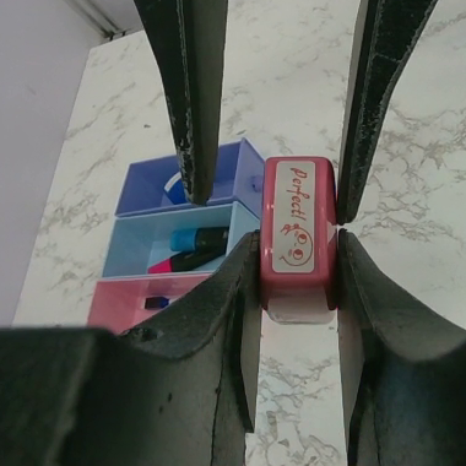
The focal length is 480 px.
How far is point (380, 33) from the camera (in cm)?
10.7
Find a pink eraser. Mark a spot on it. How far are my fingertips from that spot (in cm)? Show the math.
Where the fingertips would meet: at (300, 244), depth: about 14.9 cm
Pink eraser: at (297, 218), depth: about 11.8 cm
Ahead = object depth - fingertip depth = 11.8 - 14.9 = -3.1 cm
Right of the fingertips: about 0.0 cm
Down from the fingertips: about -1.0 cm
Total distance = sqrt(ahead^2 + right^2 + down^2) = sqrt((-3.1)^2 + 0.0^2 + (-1.0)^2) = 3.3 cm
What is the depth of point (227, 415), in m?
0.077
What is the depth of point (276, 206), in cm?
12.0
